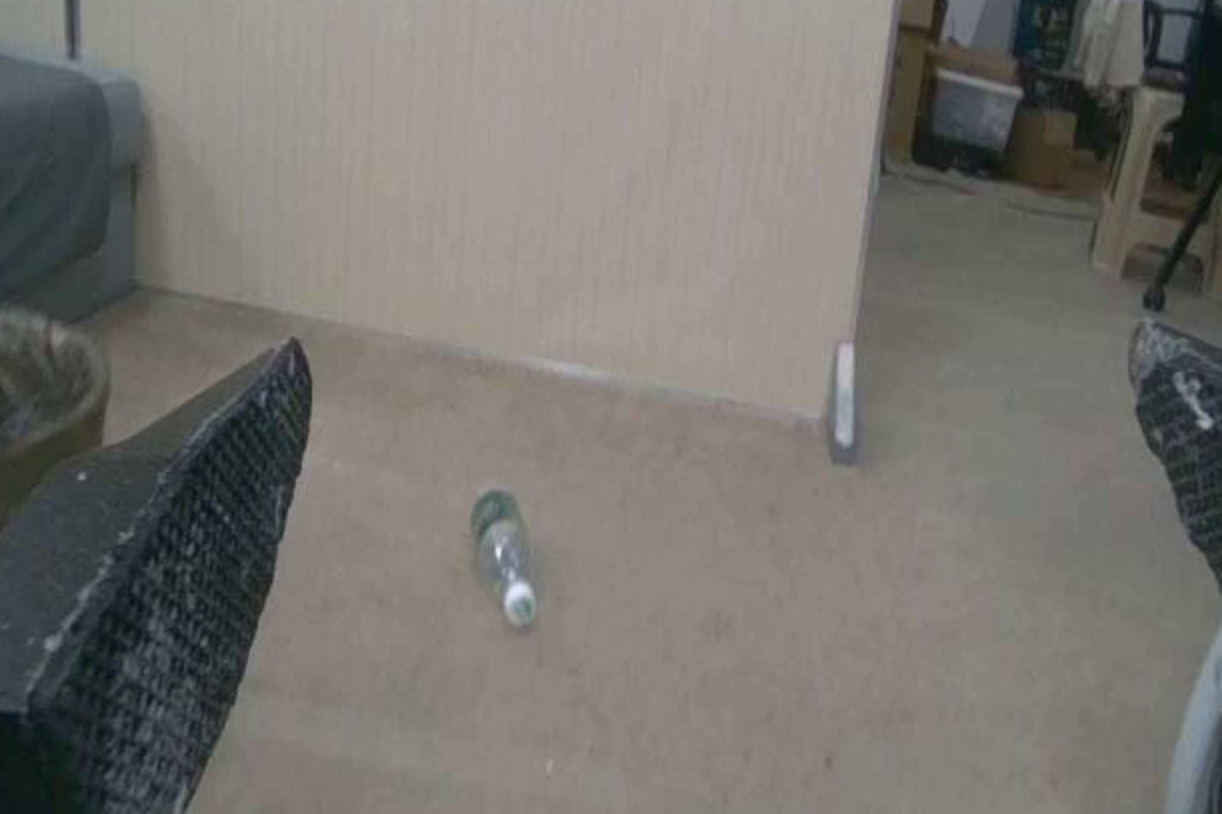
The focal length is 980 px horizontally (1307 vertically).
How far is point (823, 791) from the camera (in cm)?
85.6
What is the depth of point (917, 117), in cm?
389.8
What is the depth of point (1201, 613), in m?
1.274
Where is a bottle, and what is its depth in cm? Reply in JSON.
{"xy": [501, 537], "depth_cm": 105.9}
